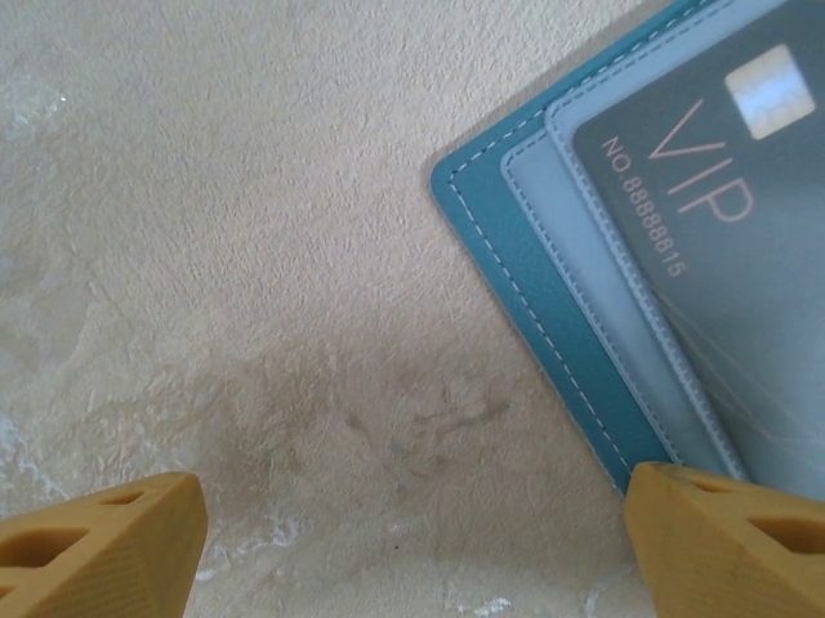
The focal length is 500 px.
Aiming the tool tip at the grey-teal credit card at (722,246) without moving forward requires 2.1 in to the right and 1.7 in up.
Looking down the gripper's axis, the fingertips are behind the grey-teal credit card at (722,246) by 0.5 in.
